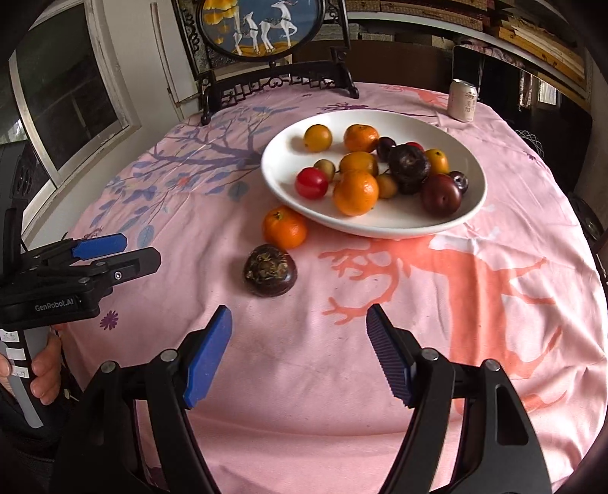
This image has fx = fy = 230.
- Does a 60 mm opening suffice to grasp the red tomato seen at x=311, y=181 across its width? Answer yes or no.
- yes
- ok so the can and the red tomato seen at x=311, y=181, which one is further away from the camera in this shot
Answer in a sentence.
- The can is the more distant one.
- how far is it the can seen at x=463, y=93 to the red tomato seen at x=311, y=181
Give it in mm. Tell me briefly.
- About 422 mm.
